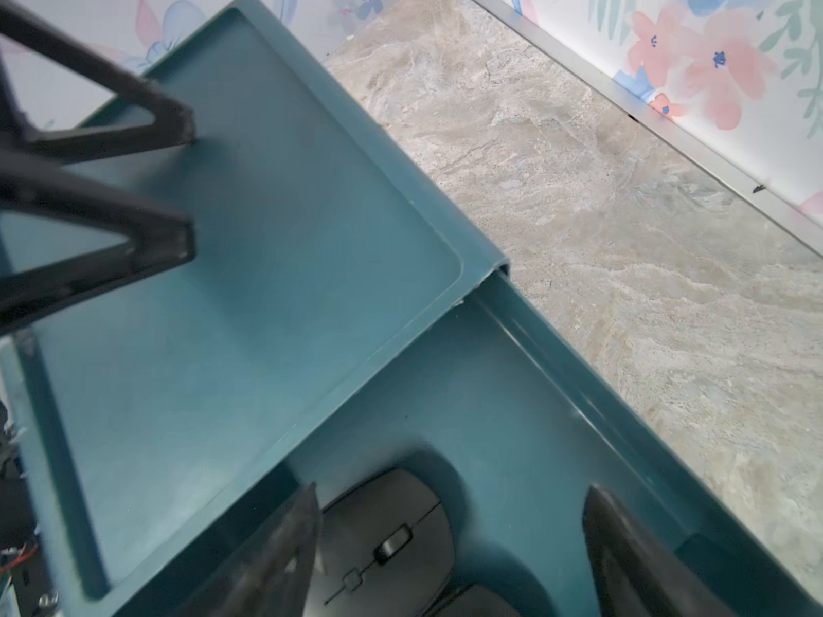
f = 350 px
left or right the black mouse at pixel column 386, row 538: Left.
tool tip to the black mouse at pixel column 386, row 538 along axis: 3.4 centimeters.
